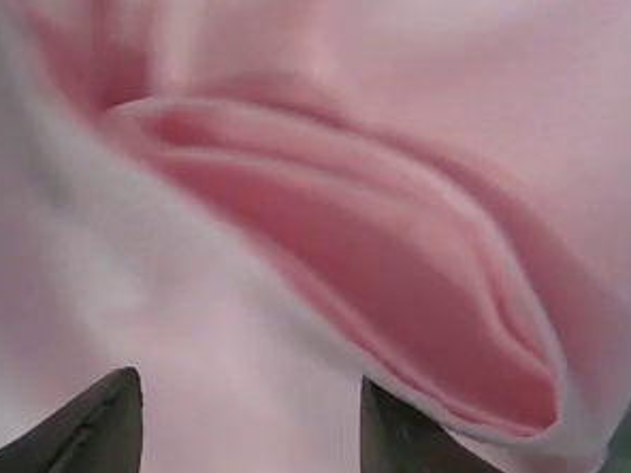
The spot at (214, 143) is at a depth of 15.6 centimeters.
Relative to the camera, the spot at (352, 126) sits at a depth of 14.5 centimeters.
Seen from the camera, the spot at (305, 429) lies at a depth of 16.7 centimeters.
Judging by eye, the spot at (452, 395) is 13.8 centimeters from the camera.
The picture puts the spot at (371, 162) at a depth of 14.1 centimeters.
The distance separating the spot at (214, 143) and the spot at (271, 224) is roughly 1.9 centimeters.
